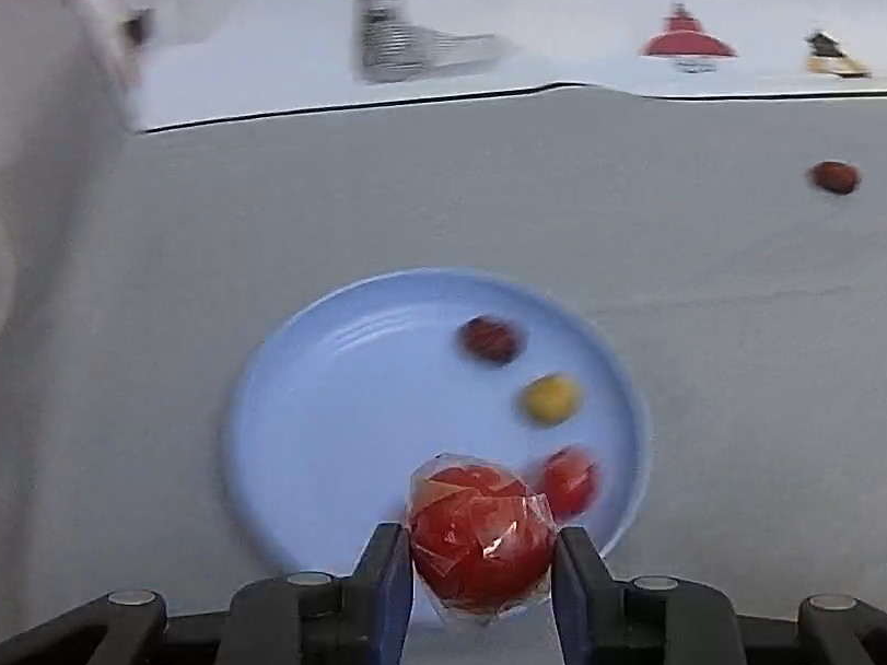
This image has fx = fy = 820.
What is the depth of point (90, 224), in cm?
46.3
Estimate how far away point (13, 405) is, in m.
0.351
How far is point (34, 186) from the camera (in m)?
0.390
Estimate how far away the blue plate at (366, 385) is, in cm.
39.7
